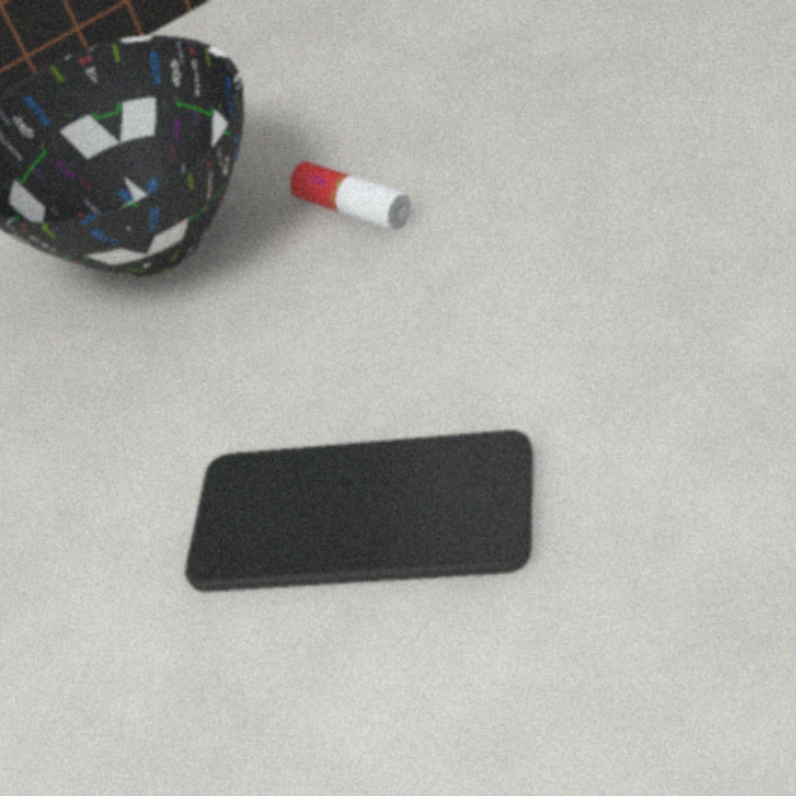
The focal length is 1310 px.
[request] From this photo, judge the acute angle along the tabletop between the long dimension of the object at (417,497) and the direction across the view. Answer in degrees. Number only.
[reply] 4
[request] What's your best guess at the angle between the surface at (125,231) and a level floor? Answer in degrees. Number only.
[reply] 68
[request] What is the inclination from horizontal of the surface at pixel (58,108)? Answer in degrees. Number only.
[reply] 65
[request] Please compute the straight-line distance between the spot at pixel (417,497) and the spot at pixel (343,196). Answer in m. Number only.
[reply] 0.207
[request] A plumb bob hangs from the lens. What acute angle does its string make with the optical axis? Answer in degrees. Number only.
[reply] 43
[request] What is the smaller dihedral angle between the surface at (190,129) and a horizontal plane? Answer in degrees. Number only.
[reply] 56
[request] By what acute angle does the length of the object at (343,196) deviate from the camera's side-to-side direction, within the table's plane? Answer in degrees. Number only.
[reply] 37
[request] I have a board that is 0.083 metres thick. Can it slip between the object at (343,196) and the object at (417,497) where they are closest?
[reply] yes
